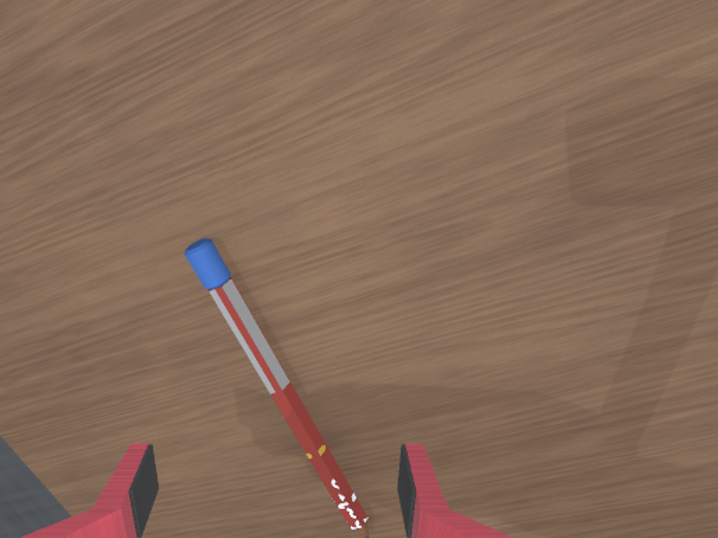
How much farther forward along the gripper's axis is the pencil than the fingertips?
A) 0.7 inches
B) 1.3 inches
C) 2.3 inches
B)
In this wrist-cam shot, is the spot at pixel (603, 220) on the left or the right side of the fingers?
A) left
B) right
B)
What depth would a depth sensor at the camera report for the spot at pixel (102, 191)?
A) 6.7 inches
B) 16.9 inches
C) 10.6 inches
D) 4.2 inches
A)
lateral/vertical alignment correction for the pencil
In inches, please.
Left by 0.1 inches, then up by 0.4 inches
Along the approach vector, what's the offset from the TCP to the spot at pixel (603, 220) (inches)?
0.9 inches
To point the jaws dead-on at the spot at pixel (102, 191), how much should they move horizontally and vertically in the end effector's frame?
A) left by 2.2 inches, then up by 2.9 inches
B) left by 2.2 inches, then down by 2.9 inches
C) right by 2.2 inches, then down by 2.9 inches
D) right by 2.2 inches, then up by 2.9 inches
A)
